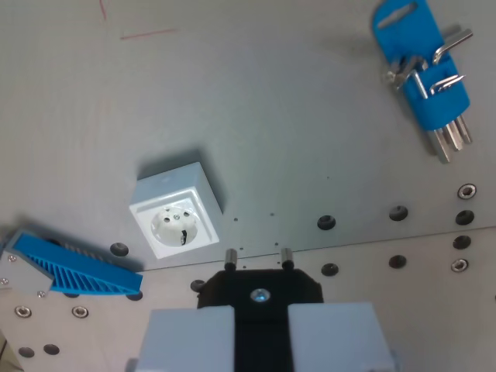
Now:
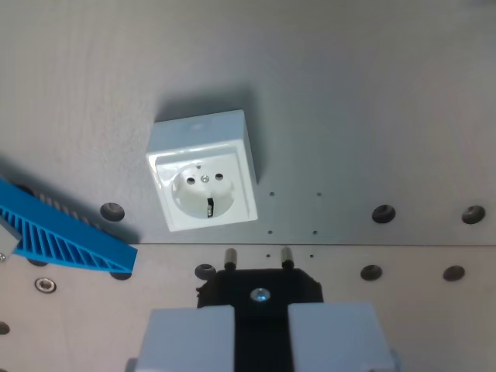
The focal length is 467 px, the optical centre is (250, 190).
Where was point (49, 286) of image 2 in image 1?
[83, 312]
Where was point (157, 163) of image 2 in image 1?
[138, 212]
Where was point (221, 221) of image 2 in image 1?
[192, 246]
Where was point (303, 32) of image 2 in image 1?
[228, 102]
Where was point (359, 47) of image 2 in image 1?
[272, 106]
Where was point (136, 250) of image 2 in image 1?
[141, 276]
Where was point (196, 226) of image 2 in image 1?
[175, 253]
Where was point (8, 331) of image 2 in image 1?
[58, 352]
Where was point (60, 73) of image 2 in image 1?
[64, 156]
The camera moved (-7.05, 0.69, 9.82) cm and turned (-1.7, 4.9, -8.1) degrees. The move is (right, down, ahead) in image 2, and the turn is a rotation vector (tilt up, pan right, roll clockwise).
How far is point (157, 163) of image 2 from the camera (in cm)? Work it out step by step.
In image 1: (138, 212)
Lens distortion: small
Without the rotation = (138, 212) rotated by (1.7, -4.9, 8.1) degrees = (94, 179)
Shift in x = 94 − 157 = -63 px
Pixels from centre = 94 − 250 = -156 px
Depth = (focal length × move right − pixels from centre × move ahead) ÷ shift = (467 × (-7.05) − (-156) × 9.82) ÷ (-63) = (-3292.35 − (-1531.92)) ÷ (-63) = -1760.43 ÷ (-63) = 27.9 cm
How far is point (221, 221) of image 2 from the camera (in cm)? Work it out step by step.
In image 1: (192, 246)
Lens distortion: small
Without the rotation = (192, 246) rotated by (1.7, -4.9, 8.1) degrees = (145, 221)
Shift in x = 145 − 221 = -76 px
Pixels from centre = 145 − 250 = -105 px
Depth = (focal length × move right − pixels from centre × move ahead) ÷ shift = (467 × (-7.05) − (-105) × 9.82) ÷ (-76) = (-3292.35 − (-1031.1)) ÷ (-76) = -2261.25 ÷ (-76) = 29.8 cm
